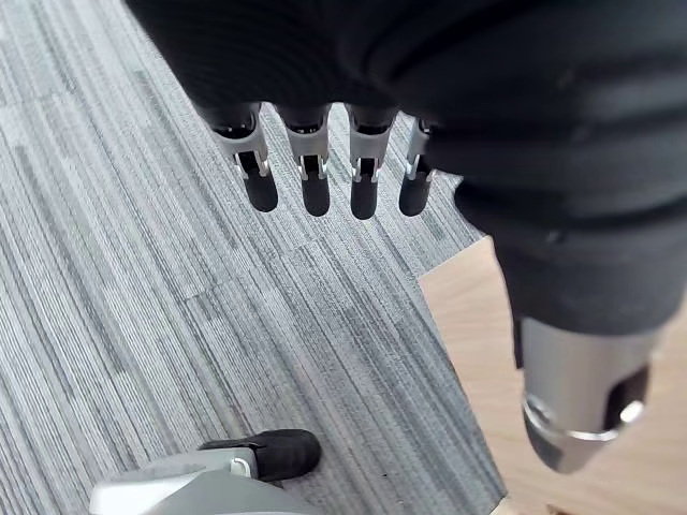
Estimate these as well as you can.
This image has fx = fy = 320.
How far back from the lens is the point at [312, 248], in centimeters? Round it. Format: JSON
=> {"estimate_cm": 66}
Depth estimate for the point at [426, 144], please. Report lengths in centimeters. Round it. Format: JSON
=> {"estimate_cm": 6}
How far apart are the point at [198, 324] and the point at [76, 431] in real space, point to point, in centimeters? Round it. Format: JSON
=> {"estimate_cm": 21}
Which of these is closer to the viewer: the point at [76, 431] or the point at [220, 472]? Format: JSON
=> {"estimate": "point at [220, 472]"}
